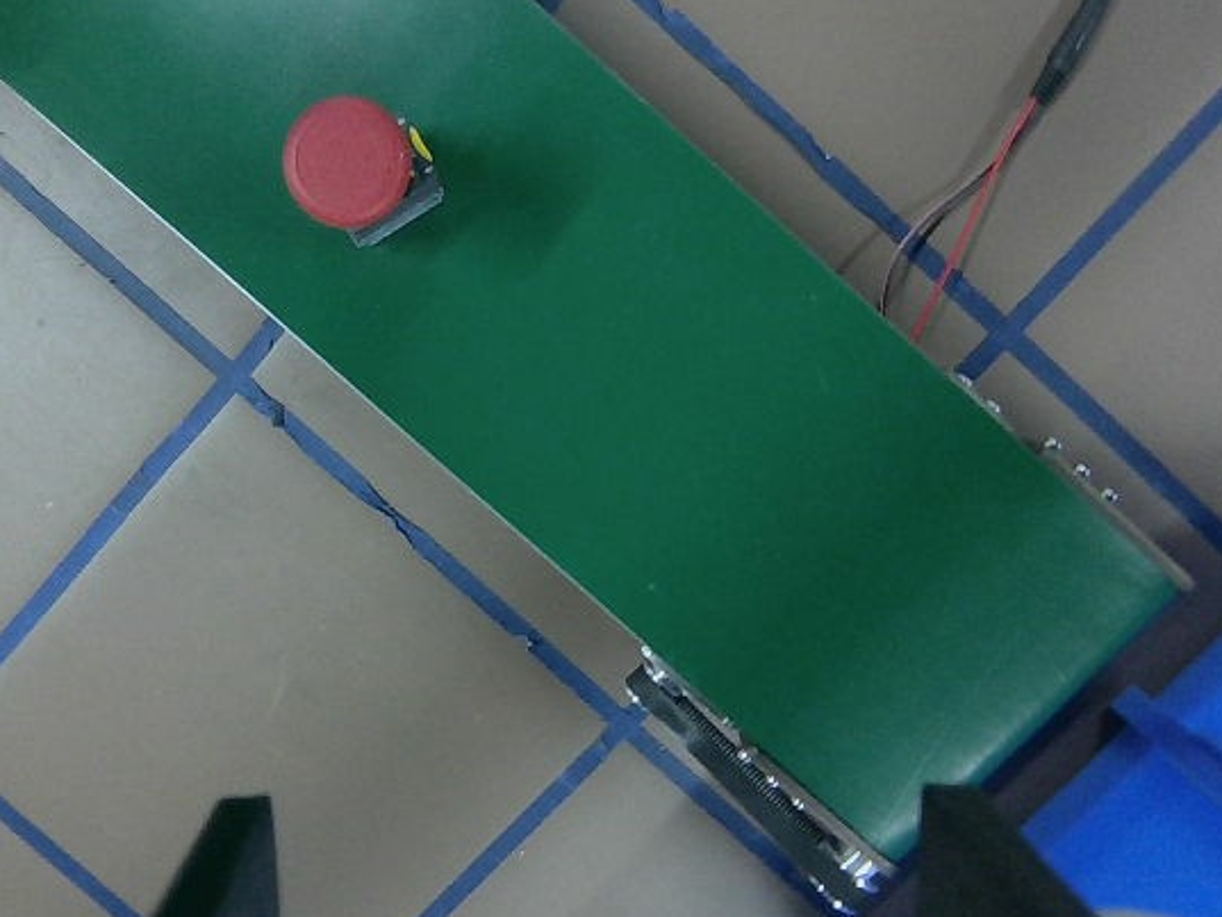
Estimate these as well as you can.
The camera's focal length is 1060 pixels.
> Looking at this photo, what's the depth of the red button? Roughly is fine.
13 inches
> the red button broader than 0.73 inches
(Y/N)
Y
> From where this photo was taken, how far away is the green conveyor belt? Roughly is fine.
15 inches
